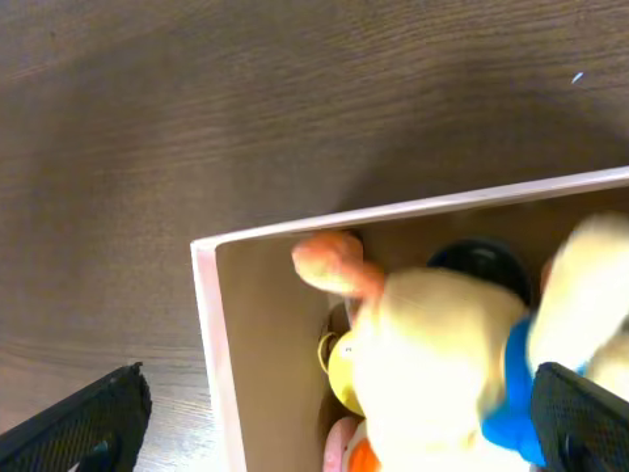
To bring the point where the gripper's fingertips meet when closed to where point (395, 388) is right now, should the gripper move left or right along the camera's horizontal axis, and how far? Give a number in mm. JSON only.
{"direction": "right", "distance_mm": 24}

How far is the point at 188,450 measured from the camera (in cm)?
32.9

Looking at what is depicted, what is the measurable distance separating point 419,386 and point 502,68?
0.158 metres

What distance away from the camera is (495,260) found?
0.190 m

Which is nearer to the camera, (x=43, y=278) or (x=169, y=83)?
(x=169, y=83)

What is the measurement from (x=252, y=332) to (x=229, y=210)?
0.125 m

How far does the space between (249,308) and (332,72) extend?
14.8 cm

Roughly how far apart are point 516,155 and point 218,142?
19.4 cm

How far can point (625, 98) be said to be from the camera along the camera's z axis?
0.178 m

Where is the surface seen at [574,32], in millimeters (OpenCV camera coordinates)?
(120, -94, 187)

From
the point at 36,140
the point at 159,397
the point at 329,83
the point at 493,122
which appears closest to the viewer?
the point at 493,122

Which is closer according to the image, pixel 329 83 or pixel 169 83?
pixel 329 83

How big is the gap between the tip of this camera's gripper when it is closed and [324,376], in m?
0.161

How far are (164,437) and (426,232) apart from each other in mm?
267

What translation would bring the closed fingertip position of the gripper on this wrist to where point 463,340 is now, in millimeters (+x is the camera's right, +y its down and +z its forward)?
(45, 2, 47)

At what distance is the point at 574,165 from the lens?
7.48 inches

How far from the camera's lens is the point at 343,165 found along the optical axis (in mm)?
252

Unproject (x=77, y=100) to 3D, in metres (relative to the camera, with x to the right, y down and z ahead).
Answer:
(-0.203, -0.117, 0.380)

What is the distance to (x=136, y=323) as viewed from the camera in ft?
1.158

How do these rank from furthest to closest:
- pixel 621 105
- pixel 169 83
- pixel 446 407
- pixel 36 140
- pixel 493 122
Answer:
pixel 36 140
pixel 169 83
pixel 493 122
pixel 621 105
pixel 446 407

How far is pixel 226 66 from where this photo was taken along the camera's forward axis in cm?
29.4

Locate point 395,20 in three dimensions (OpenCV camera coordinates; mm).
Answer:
(45, -119, 232)

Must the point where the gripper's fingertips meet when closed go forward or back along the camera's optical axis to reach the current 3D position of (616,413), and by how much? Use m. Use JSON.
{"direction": "back", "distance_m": 0.030}

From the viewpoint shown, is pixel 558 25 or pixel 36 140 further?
pixel 36 140

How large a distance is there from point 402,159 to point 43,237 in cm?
35.5

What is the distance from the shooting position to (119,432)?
0.087 metres

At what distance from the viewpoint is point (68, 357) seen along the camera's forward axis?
15.90 inches
